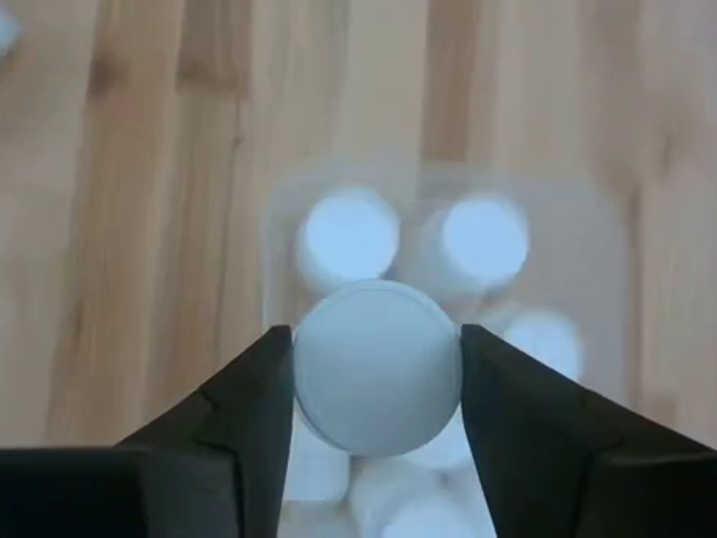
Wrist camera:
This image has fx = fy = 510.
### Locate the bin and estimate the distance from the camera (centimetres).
(610, 222), 28.5 centimeters

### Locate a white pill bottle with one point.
(376, 367)

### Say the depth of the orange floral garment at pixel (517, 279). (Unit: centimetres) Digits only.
not in the image

